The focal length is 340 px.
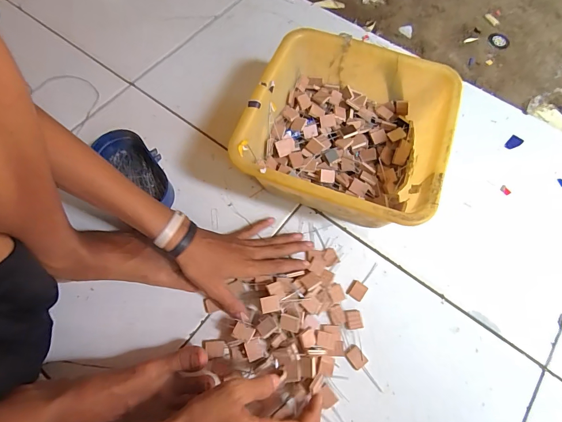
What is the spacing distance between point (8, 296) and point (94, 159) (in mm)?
158

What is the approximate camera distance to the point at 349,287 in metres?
0.479

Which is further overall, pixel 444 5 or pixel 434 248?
pixel 444 5

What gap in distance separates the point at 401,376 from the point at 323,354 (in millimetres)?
105

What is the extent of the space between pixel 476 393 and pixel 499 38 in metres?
0.799

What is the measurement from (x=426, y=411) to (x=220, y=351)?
0.894 ft

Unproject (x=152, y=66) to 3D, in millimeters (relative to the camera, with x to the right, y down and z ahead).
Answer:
(-247, -279, 665)

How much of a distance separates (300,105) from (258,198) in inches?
6.41

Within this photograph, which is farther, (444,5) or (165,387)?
(444,5)

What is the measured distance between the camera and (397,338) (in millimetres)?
456

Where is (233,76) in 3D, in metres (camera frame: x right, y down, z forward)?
(-0.091, -0.258, 0.658)

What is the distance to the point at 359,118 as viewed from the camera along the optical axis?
0.550m

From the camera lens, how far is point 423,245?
51.0cm

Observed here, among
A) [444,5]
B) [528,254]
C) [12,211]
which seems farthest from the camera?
[444,5]

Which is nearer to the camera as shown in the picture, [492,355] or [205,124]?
[492,355]

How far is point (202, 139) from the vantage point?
587 mm

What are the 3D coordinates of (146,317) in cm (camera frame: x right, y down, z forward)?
(-18.5, 14.7, 47.4)

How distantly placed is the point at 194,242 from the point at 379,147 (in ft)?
1.049

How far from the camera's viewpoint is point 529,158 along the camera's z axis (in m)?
0.566

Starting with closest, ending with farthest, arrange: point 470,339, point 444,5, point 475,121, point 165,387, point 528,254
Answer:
point 165,387 → point 470,339 → point 528,254 → point 475,121 → point 444,5

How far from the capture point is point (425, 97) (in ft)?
1.710

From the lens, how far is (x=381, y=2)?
92.1 cm

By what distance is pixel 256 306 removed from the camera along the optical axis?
0.474m
